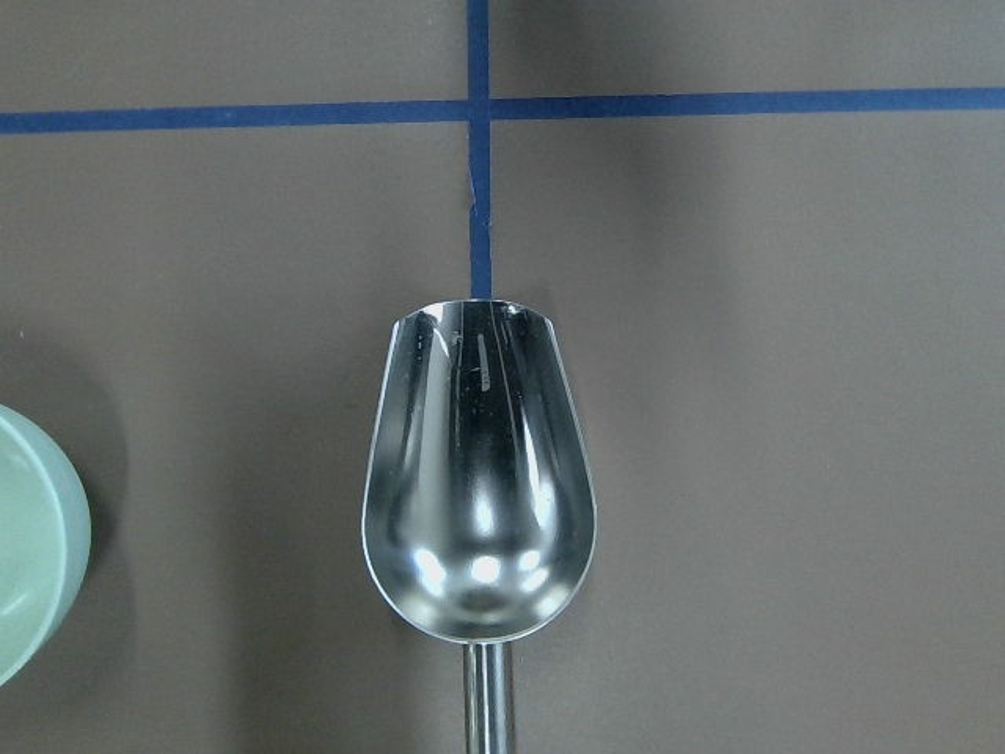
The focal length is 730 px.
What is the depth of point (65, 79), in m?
0.344
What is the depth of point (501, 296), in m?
0.340
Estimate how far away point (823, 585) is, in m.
0.338
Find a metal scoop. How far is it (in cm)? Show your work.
Pixel: (479, 514)
Endpoints: (363, 527), (594, 527)
Span in the image = 594 − 363 = 231 px
Physical span ≈ 10.0 cm
Depth = focal length × physical span / span in the image = 730 × 10.0 / 231 = 31.6 cm
